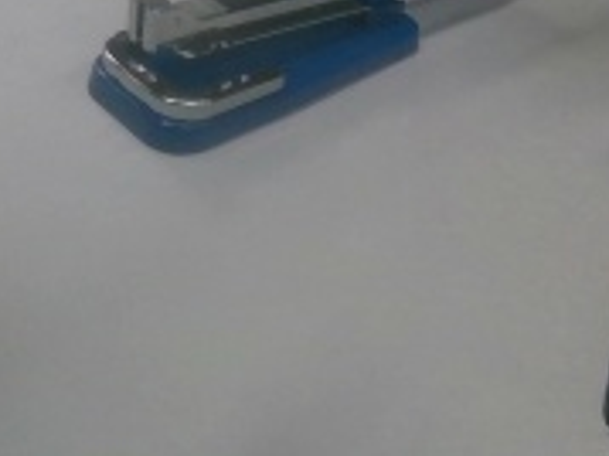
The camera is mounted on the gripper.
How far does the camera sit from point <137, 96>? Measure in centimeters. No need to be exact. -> 24 cm
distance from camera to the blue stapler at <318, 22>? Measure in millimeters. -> 275 mm
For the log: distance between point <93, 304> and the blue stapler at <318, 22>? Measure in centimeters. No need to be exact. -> 14 cm
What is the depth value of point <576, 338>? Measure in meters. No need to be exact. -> 0.21 m
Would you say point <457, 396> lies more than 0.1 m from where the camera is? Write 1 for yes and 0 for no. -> 1
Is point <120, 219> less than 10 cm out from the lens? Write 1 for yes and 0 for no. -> 0
